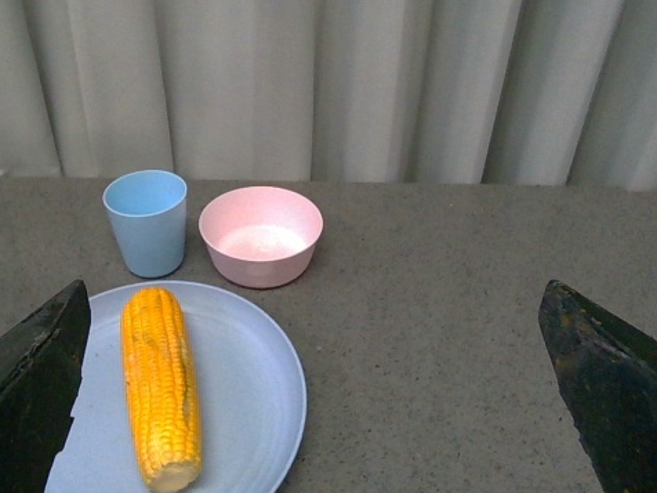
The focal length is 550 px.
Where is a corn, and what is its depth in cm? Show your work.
Position in the image: (158, 361)
Opposite edges: (127, 394), (196, 386)
Span in pixels = sqrt((196 - 127)**2 + (394 - 386)**2) = 69 px
True span ~ 4.6 cm
Depth = focal length * true span / span in pixels = 550 * 4.6 / 69 = 36.7 cm
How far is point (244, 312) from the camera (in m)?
0.456
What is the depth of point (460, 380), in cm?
42.4
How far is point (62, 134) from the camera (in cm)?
67.9
